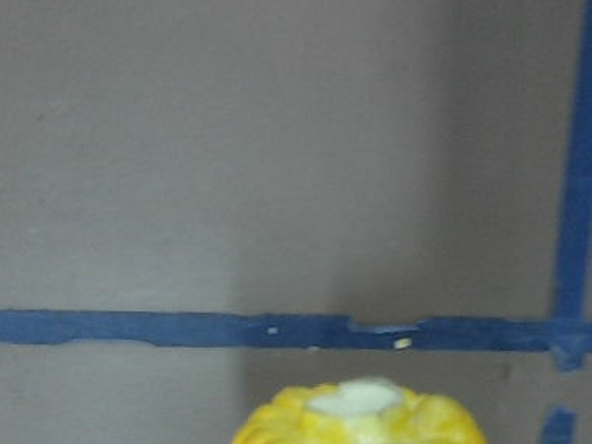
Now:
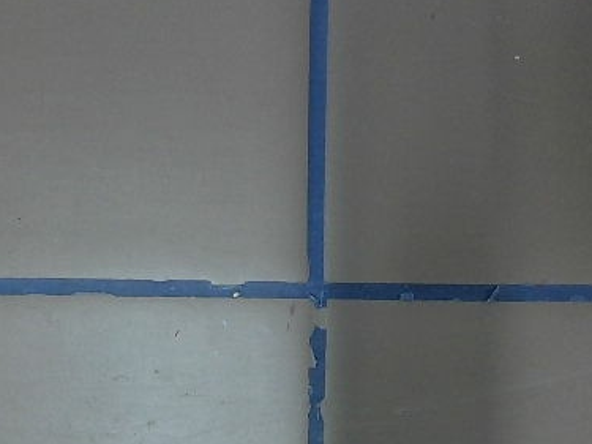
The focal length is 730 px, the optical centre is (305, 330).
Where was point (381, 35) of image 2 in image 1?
out of view
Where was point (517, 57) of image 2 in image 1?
out of view
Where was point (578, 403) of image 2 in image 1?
out of view
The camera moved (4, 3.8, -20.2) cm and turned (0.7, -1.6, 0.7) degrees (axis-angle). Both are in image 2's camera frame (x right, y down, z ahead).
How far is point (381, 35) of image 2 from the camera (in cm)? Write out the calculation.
In image 1: out of view, so can't triangulate
Depth: about 40.2 cm
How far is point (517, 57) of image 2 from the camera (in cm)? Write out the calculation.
In image 1: out of view, so can't triangulate
Depth: about 40.3 cm
